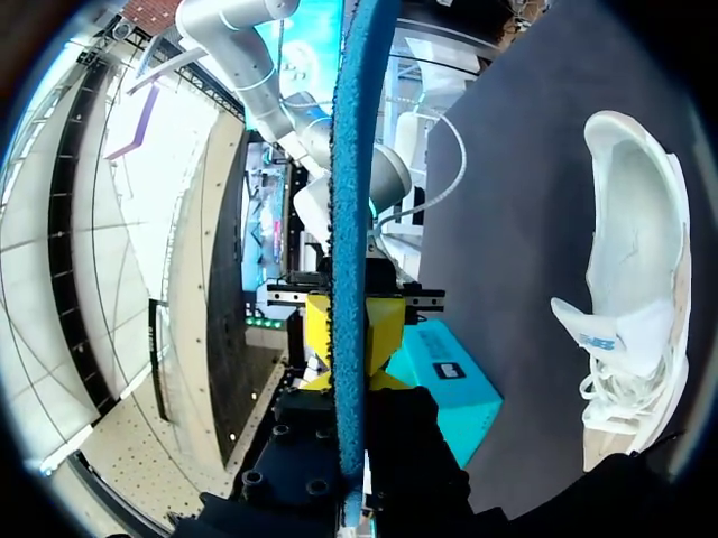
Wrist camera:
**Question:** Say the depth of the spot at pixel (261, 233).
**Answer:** 654 cm

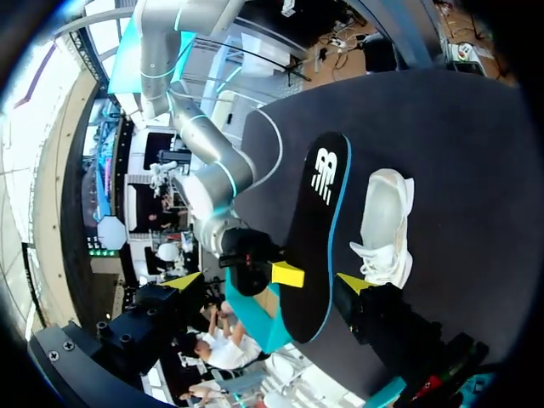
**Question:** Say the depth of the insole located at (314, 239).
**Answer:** 18 cm

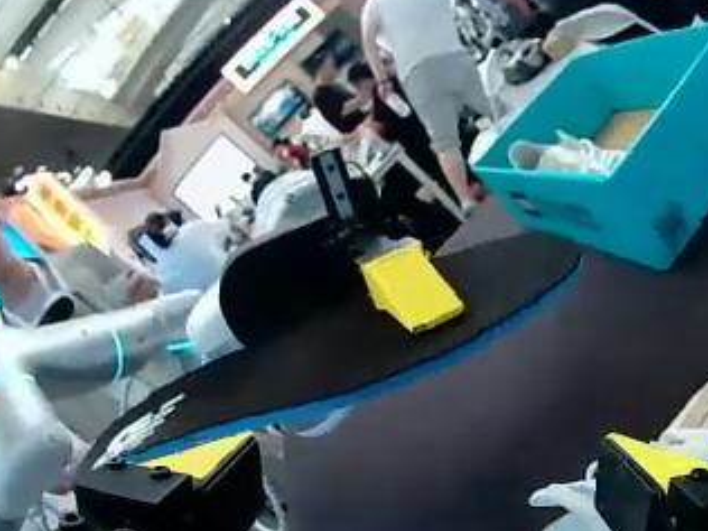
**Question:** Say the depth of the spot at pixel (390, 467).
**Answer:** 61 cm

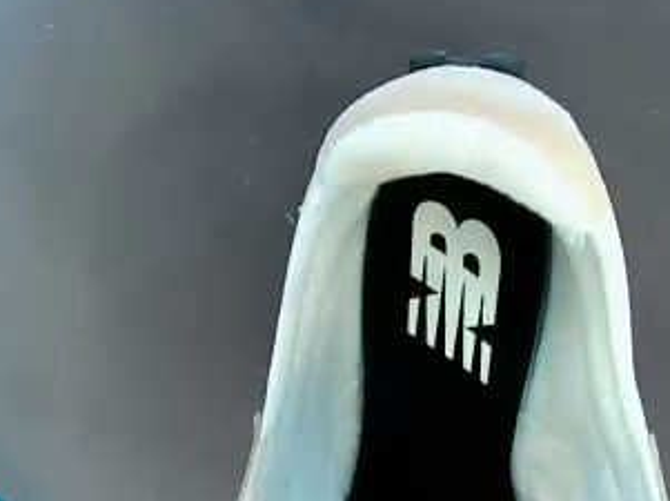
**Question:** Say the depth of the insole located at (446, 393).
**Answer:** 15 cm

